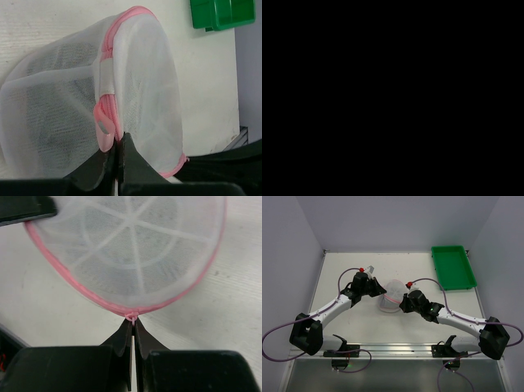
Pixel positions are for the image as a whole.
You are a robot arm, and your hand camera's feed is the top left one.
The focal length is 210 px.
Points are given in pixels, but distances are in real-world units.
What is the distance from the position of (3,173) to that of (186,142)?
0.363m

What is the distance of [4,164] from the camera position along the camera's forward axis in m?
0.227

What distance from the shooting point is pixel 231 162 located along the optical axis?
21.3cm

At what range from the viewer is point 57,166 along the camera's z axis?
180 mm

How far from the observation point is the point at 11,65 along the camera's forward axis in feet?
0.744

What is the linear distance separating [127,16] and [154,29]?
0.041 m

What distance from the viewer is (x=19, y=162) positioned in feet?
0.679

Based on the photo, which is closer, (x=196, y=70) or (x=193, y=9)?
(x=193, y=9)

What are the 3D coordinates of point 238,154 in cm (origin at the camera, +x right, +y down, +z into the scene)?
(11.3, 5.9, 21.4)

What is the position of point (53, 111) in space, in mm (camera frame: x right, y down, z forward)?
(-66, 11, 179)

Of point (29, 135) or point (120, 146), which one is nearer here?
point (120, 146)

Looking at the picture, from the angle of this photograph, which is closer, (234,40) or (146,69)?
(146,69)

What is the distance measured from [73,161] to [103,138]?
0.220 feet

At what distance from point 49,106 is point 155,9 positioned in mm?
286

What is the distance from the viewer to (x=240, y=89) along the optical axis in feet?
2.309

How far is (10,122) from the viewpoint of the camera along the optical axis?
20.4 centimetres

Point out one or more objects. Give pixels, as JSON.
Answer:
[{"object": "mesh", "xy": [51, 139]}]

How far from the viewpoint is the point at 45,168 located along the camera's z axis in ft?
0.619
